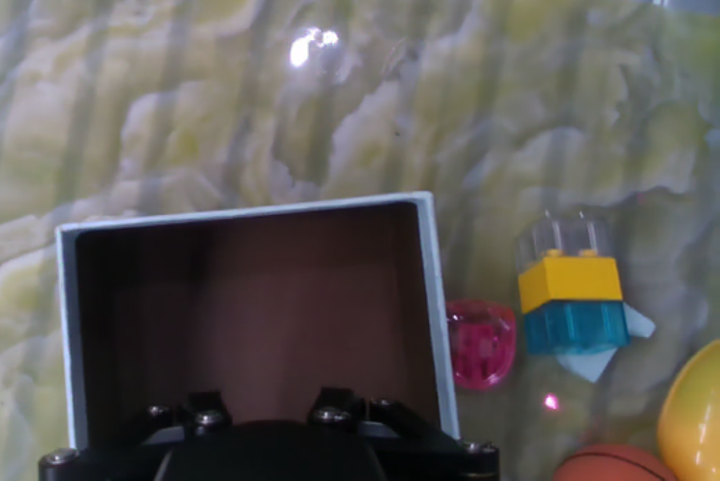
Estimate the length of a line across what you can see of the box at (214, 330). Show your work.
True size ~ 15.0 cm
Edges: (64, 341), (443, 314)
Size in pixels = sqrt((443 - 64)**2 + (341 - 314)**2) = 380 px
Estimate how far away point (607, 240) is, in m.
0.317
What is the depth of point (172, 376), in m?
0.305
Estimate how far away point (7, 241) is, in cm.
30.8
